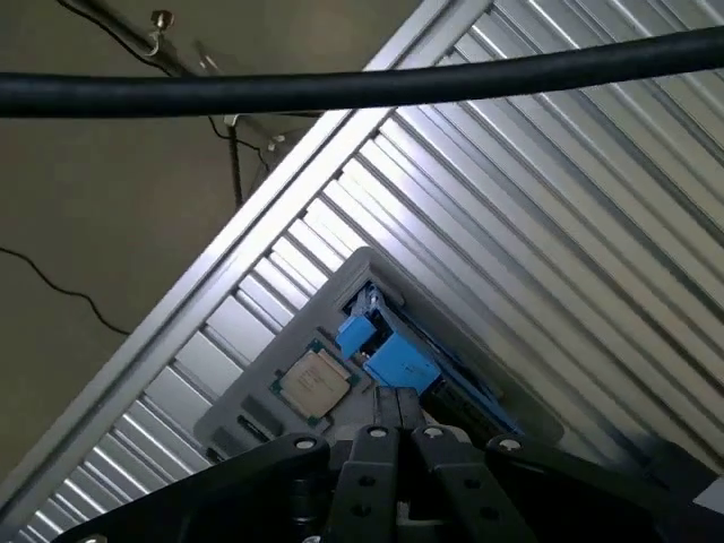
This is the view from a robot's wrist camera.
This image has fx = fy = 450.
Locate the square silver processor chip with one point.
(x=316, y=381)
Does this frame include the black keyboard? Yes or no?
no
